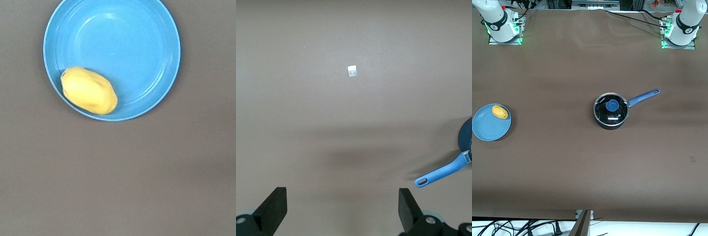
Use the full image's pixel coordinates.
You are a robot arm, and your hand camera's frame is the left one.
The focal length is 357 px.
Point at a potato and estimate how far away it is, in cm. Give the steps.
Pixel: (89, 90)
Opposite edges: (60, 78), (116, 103)
Apparent span = sqrt((116 - 60)^2 + (103 - 78)^2) = 61 px
Physical span: about 8.7 cm
Depth = focal length * physical span / apparent span = 357 * 8.7 / 61 = 50.9 cm
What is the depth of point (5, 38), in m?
0.532
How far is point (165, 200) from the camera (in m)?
0.615
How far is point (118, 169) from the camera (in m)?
0.599
